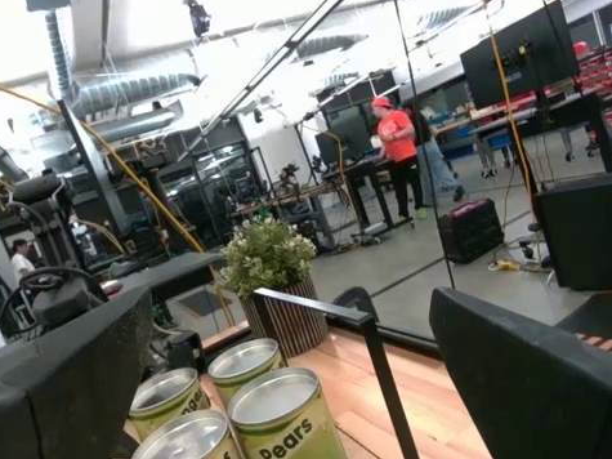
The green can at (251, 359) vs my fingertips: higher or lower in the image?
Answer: Lower.
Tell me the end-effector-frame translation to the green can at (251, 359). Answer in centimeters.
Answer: Left 1.6 centimeters, then down 18.6 centimeters, then forward 21.8 centimeters.
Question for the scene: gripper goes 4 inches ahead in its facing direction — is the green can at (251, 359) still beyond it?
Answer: Yes.
